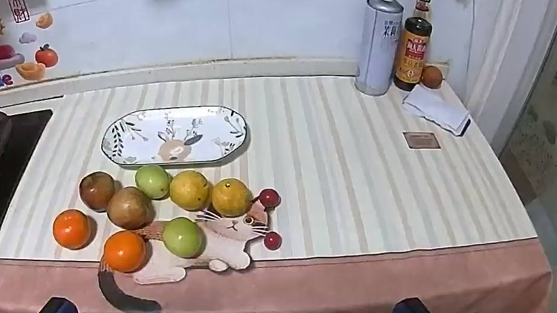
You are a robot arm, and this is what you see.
Query: Should someone behind the camera, looking the same way, grab the oval floral plate at x=168, y=135 with their left or right hand if they want to reach across their body?
Options: right | left
Result: right
Query: Would pulling the oval floral plate at x=168, y=135 to the right bring it closer to the centre of the photo?
Options: yes | no
Result: yes
Query: To push the orange at x=123, y=253 off the farther of the photo's left and right edges, which side of it do I poke, right or left?
Options: left | right
Result: left
